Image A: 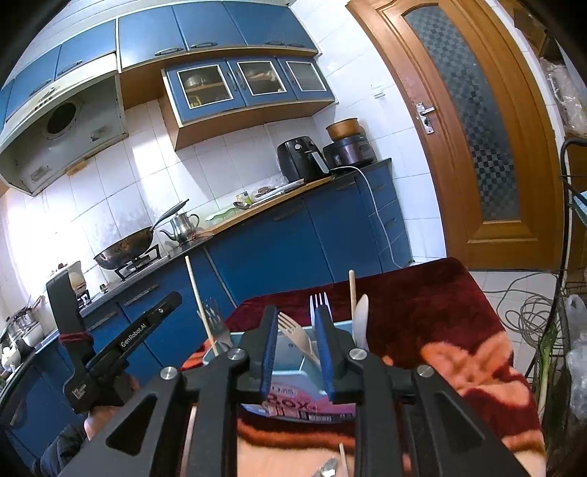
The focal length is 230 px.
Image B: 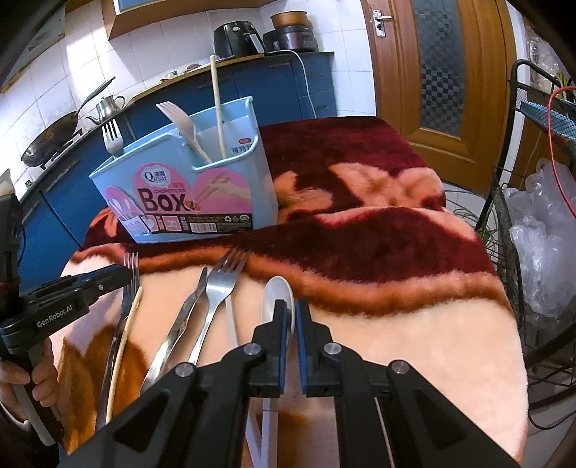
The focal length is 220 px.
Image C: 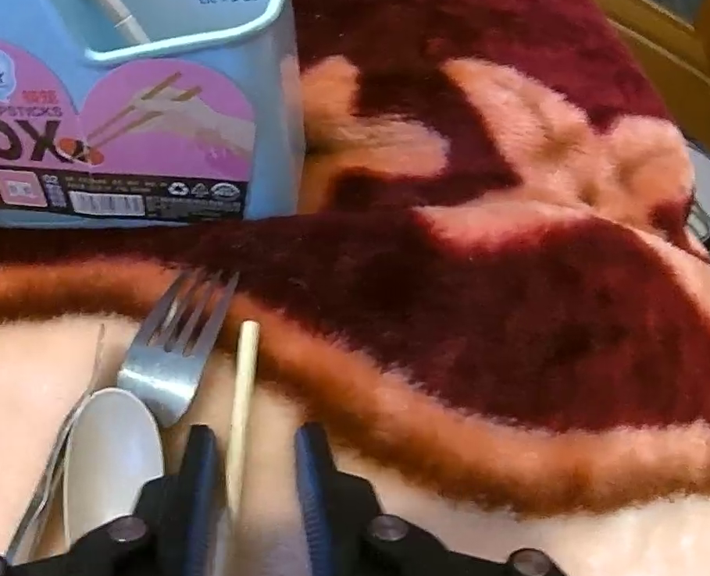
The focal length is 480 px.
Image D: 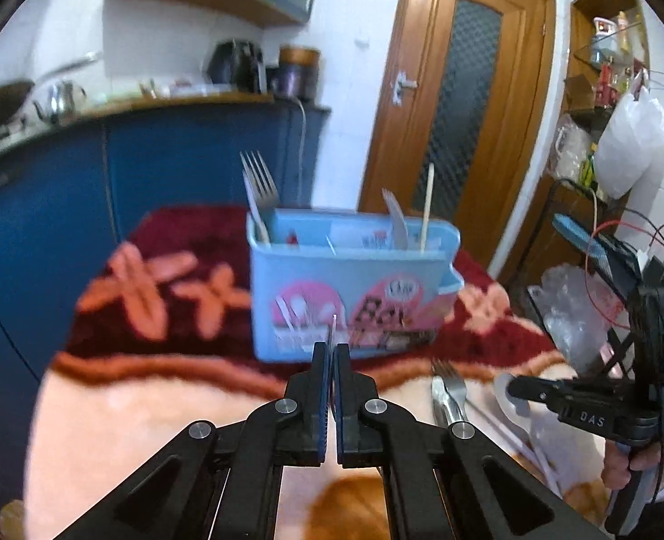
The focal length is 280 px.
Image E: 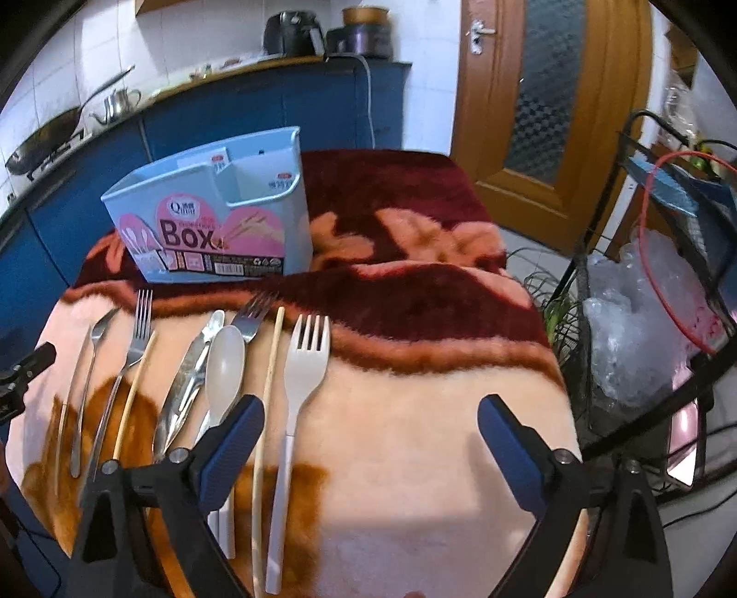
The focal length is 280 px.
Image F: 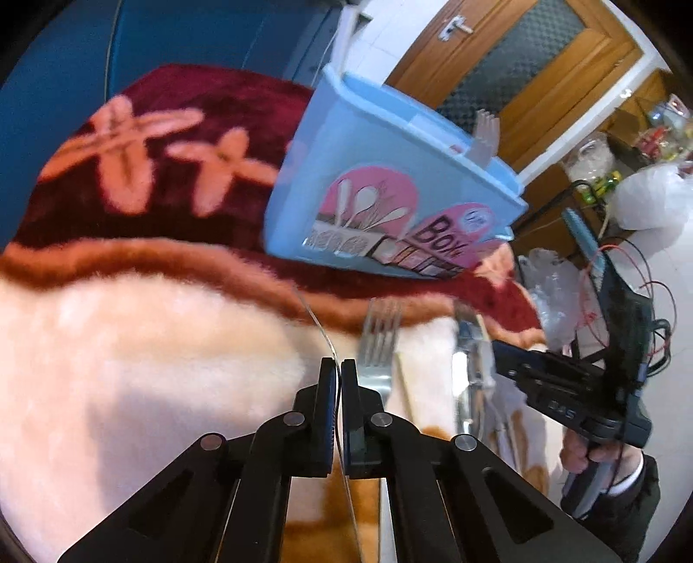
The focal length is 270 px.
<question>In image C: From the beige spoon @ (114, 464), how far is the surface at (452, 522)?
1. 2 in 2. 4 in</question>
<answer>2. 4 in</answer>
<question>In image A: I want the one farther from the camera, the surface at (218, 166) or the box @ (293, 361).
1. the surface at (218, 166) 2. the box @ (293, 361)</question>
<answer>1. the surface at (218, 166)</answer>
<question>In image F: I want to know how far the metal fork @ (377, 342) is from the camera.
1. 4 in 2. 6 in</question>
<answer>2. 6 in</answer>
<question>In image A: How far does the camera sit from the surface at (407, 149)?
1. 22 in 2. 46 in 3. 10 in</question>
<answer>2. 46 in</answer>
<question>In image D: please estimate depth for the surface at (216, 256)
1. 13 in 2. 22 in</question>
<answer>1. 13 in</answer>
